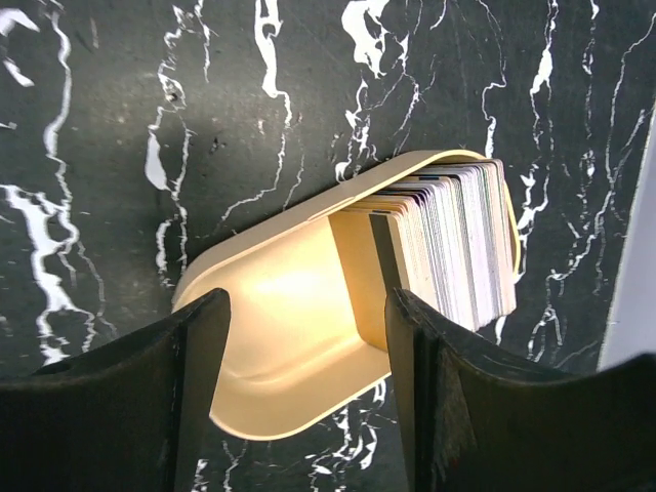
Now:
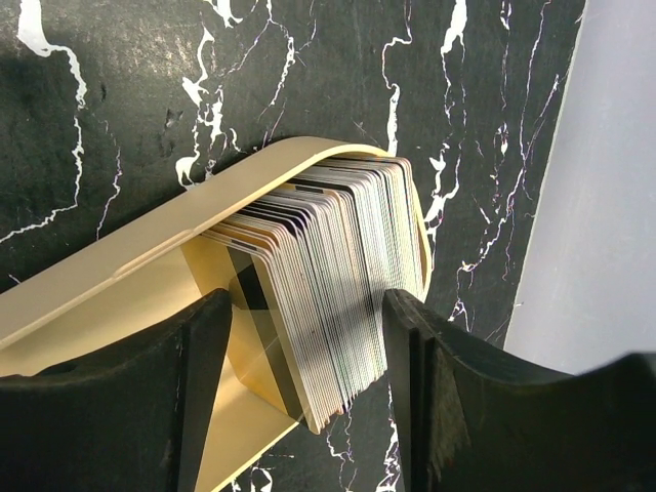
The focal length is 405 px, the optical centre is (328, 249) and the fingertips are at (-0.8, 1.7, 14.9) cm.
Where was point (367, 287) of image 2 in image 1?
[468, 253]
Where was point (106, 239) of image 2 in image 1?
[288, 211]
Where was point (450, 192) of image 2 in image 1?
[539, 205]
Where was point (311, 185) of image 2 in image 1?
[429, 176]
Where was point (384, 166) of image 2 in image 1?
[483, 164]
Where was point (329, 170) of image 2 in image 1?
[443, 168]
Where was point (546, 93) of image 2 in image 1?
[632, 125]
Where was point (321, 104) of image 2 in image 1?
[435, 129]
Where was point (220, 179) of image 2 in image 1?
[363, 176]
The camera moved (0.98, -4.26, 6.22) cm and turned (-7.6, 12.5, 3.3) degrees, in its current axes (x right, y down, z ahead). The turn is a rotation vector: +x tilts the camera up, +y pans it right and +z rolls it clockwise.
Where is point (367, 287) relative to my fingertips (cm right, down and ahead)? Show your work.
Match in image 1: (468, 253)
Lens distortion: small
Corrected for the turn = (468, 253) rotated by (7.6, -12.5, -3.3) degrees = (374, 195)
Disparity in y = 195 - 287 = -92 px
Pixels from centre = 195 - 249 = -54 px
Depth = (focal length * move down - pixels from centre * move ahead) / disparity = (405 * (-4.26) - (-54) * 6.22) / (-92) = (-1725.3 - (-335.88)) / (-92) = -1389.42 / (-92) = 15.1 cm
Right of the camera = (x - centre x) * depth / focal length = (367 - 328) * 15.1 / 405 = 1.5 cm
Down from the camera = (y - centre y) * depth / focal length = (287 - 249) * 15.1 / 405 = 1.4 cm
Offset = (right, down, depth) - fingertips = (1.5, 1.4, 15.1) - (-0.8, 1.7, 14.9) = (2.3, -0.3, 0.2) cm
Between the fingers? maybe
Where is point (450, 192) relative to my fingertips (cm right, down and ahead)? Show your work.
Match in image 1: (539, 205)
Lens distortion: small
Corrected for the turn = (539, 205) rotated by (7.6, -12.5, -3.3) degrees = (436, 146)
Disparity in y = 146 - 192 = -46 px
Pixels from centre = 146 - 249 = -103 px
Depth = (focal length * move down - pixels from centre * move ahead) / disparity = (405 * (-4.26) - (-103) * 6.22) / (-46) = (-1725.3 - (-640.66)) / (-46) = -1084.64 / (-46) = 23.6 cm
Right of the camera = (x - centre x) * depth / focal length = (450 - 328) * 23.6 / 405 = 7.1 cm
Down from the camera = (y - centre y) * depth / focal length = (192 - 249) * 23.6 / 405 = -3.3 cm
Offset = (right, down, depth) - fingertips = (7.1, -3.3, 23.6) - (-0.8, 1.7, 14.9) = (7.9, -5.0, 8.7) cm
Between the fingers? no
